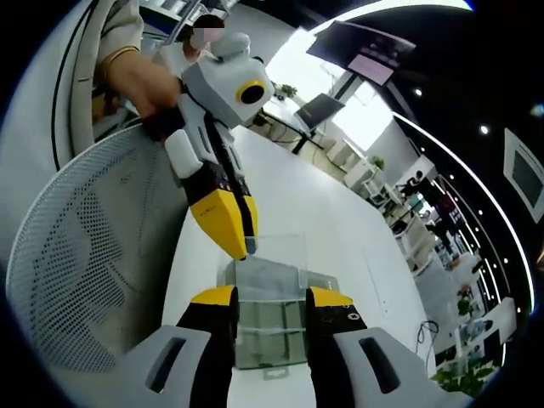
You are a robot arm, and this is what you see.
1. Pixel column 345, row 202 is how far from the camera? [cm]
82.2 cm
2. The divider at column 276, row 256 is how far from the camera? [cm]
12.0 cm
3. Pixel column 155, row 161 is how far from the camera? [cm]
20.1 cm
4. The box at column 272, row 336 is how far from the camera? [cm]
22.8 cm
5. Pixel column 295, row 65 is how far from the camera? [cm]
354.8 cm
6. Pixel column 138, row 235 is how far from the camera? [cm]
18.8 cm
